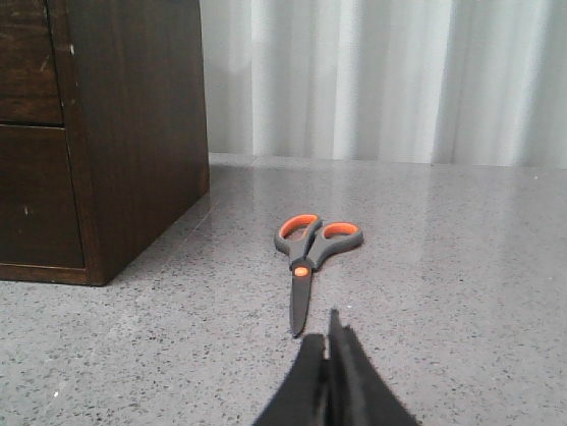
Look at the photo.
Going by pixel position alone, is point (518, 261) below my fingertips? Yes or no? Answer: No.
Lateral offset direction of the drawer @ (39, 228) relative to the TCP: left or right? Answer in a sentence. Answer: The lateral correction needed for the drawer @ (39, 228) is to the left.
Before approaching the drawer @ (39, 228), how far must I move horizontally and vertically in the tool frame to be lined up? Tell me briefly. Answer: Go 198 mm to the left and 47 mm down.
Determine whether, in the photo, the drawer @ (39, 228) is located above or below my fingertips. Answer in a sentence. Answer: The drawer @ (39, 228) appears above the fingertips in the photo.
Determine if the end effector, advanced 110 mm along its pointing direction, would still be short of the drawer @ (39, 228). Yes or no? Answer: Yes.
